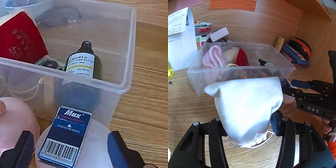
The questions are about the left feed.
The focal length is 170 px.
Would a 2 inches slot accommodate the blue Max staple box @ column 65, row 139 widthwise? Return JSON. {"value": true}
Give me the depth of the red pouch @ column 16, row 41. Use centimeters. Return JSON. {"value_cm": 18.7}
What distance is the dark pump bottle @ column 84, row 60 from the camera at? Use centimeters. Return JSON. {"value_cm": 17.1}
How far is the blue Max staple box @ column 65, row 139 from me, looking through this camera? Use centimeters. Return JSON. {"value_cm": 12.2}
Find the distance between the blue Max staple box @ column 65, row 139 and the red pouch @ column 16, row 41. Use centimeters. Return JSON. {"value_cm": 12.7}
